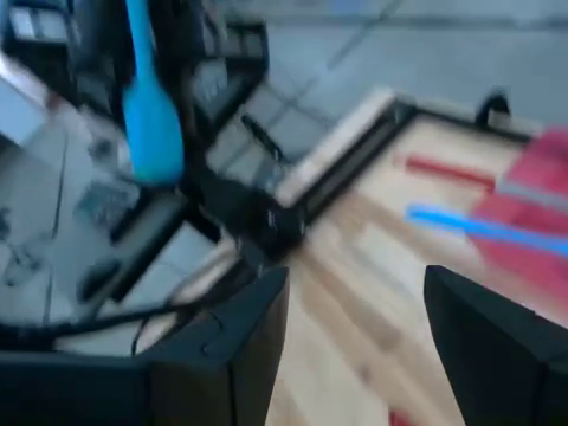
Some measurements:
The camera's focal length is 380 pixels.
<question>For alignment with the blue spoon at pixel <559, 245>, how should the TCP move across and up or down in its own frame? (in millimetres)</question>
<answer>You'd move 252 mm right and 125 mm down.</answer>
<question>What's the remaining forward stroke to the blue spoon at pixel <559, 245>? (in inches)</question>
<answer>About 11.3 in.</answer>
